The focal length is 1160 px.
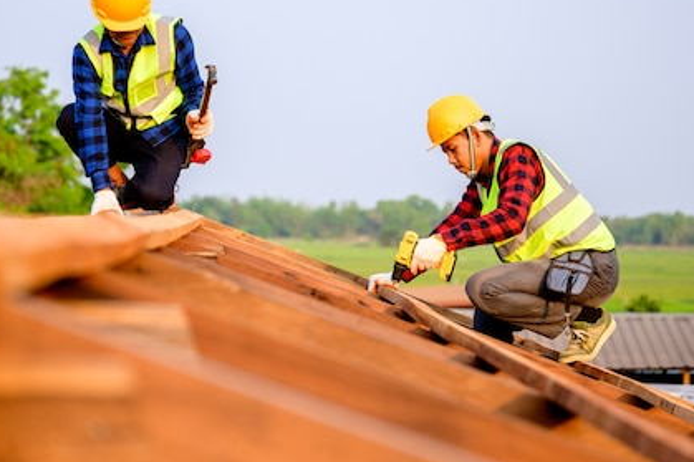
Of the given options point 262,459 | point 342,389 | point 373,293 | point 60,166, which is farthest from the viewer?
point 60,166

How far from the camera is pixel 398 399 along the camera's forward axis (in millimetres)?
2027

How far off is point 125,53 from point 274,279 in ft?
8.45

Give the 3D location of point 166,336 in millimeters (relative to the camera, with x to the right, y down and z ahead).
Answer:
(-261, 153, 1673)

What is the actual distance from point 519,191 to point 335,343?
3.66m

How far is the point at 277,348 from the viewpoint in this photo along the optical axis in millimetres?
1974

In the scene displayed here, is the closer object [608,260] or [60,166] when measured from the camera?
[608,260]

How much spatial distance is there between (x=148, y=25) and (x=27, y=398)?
5308 millimetres

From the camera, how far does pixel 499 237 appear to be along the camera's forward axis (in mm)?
6213

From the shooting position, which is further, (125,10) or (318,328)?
(125,10)

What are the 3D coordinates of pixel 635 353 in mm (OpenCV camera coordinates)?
(9478, 4025, 38634)

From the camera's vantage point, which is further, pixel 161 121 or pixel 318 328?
pixel 161 121

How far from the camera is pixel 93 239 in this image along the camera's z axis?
2.18 m

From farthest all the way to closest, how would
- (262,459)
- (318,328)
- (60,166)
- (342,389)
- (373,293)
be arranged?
(60,166) → (373,293) → (318,328) → (342,389) → (262,459)

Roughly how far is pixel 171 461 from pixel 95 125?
5.17 m

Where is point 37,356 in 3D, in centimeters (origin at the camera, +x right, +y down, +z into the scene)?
(-34, 14, 128)

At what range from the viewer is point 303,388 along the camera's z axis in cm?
193

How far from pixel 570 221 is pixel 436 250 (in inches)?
32.1

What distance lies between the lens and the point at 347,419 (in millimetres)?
1482

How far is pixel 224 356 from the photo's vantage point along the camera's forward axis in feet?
6.38

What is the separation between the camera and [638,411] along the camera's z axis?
4113mm

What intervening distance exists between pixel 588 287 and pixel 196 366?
5316mm

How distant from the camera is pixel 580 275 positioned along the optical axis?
6454 mm
